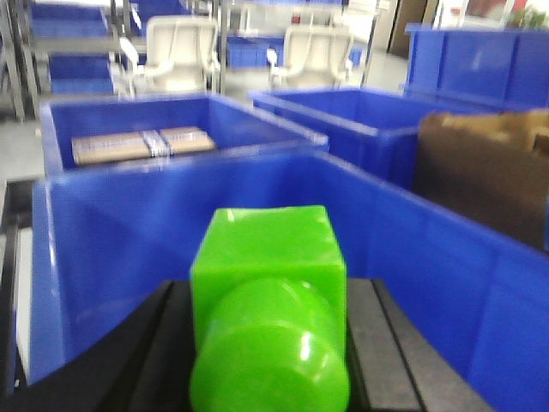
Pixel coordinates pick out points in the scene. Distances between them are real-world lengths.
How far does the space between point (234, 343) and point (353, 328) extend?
0.026 m

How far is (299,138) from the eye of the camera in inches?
24.60

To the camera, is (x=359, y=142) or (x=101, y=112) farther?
(x=101, y=112)

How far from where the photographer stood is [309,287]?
0.088 m

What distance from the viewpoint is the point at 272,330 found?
7.6 cm

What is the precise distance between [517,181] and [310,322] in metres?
0.490

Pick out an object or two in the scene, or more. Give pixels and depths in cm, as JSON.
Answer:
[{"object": "open blue bin", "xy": [112, 223], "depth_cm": 45.8}, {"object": "green block", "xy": [268, 258], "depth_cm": 9.0}]

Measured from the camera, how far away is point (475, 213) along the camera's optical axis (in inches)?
21.35

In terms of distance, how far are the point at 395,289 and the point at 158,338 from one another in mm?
376

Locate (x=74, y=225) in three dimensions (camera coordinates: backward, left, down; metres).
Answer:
(-0.439, 0.196, 0.039)

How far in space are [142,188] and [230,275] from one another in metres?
0.394

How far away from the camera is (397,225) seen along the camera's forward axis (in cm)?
41.4

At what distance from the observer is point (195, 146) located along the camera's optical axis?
2.664 ft

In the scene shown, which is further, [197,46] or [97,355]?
[197,46]

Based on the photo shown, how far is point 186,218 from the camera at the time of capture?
49.7cm

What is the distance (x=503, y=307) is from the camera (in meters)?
0.325

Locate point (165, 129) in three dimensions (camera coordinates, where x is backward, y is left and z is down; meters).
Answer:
(-0.904, 0.213, -0.124)

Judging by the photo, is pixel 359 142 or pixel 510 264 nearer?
pixel 510 264
